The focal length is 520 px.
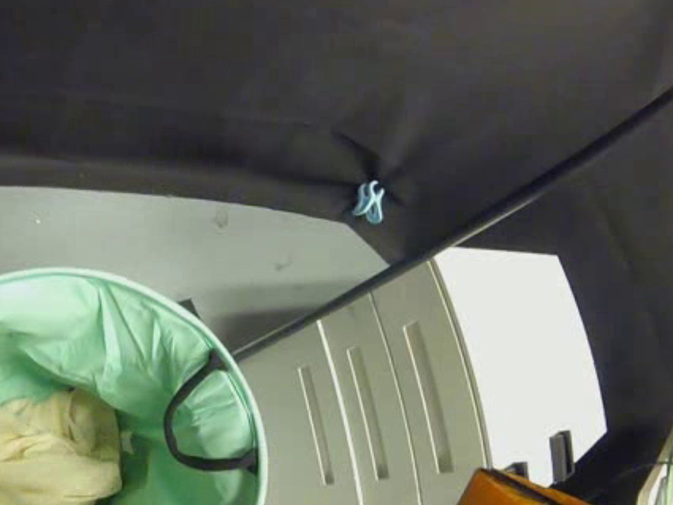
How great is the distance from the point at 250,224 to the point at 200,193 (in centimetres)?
15.2

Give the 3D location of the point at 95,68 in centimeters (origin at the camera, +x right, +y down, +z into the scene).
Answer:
(-32.2, -33.4, 67.2)

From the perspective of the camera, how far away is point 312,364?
2.692ft

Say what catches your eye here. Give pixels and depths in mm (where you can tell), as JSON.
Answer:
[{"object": "white drawer cabinet", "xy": [377, 398], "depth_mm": 722}, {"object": "mint-green laundry hamper", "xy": [76, 295]}]

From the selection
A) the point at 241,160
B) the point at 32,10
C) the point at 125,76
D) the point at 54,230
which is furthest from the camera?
the point at 241,160

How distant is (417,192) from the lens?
1.185m

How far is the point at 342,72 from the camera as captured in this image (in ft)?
2.784

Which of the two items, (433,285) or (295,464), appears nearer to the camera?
(433,285)

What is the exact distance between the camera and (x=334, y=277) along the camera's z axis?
1248 mm

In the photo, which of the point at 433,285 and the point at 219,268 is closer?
the point at 433,285

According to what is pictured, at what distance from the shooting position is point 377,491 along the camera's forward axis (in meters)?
0.701

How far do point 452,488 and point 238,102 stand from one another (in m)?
0.759

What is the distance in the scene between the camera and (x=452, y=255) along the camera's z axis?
707 millimetres

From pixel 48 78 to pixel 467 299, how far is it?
2.258ft

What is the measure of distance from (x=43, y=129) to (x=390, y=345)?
2.185 feet

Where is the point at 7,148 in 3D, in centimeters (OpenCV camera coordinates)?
(-52.9, -23.0, 71.9)

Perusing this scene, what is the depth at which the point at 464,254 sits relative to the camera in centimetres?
73.3

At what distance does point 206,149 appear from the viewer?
3.155ft
